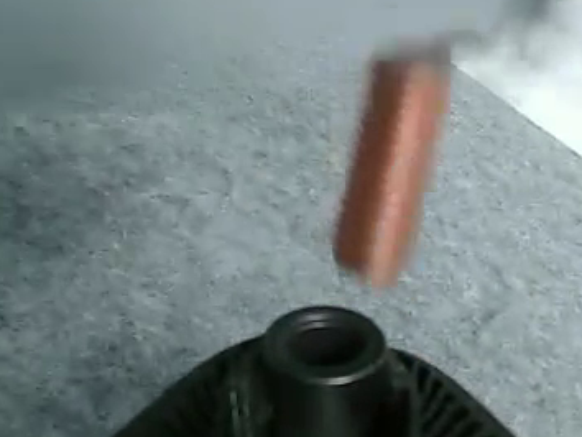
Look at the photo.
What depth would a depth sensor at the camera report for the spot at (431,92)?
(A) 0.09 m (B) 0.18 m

A

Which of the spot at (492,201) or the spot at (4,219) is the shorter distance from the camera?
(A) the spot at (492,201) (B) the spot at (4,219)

B

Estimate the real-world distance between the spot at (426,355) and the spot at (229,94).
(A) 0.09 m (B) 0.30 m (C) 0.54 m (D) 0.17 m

D

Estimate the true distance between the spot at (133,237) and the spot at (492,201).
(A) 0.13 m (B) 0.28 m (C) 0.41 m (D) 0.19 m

D

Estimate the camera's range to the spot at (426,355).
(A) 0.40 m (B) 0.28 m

B

